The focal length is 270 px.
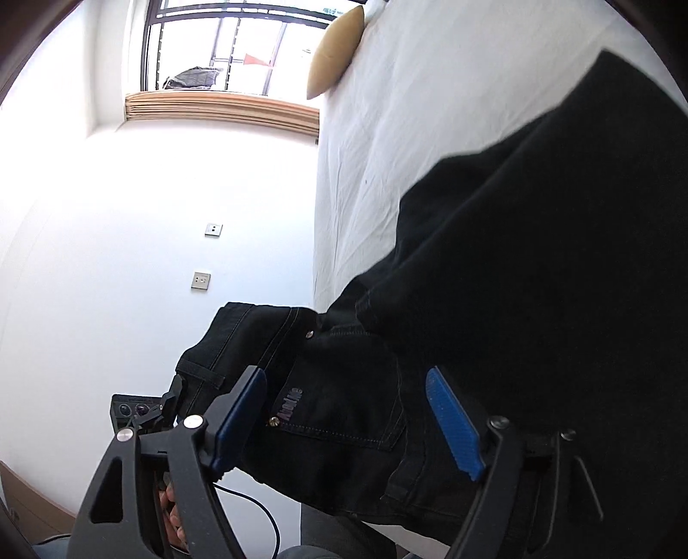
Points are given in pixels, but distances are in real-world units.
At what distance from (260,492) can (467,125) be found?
128.3cm

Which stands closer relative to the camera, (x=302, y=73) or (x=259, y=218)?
(x=259, y=218)

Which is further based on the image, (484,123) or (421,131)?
(421,131)

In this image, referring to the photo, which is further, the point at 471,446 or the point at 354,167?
the point at 354,167

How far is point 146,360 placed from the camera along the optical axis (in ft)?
3.077

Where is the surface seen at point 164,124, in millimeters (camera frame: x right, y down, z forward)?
(-1657, -1590, 1636)

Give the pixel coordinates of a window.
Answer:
(224, 47)

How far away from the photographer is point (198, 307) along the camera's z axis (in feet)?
3.750

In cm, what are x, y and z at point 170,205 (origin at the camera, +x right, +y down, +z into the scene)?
(-107.9, -56.8, 132.0)

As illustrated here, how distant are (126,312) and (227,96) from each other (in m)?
2.051

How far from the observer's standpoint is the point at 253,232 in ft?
4.730

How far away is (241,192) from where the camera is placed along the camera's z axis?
1548mm

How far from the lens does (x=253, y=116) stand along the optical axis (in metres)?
1.926

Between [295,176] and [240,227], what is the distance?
679 mm

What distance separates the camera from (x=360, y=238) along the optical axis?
0.338 meters

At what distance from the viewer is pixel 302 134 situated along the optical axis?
2171 mm

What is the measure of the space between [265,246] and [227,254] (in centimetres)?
22.1

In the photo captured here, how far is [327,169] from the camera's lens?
1.871ft

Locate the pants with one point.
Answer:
[538, 267]
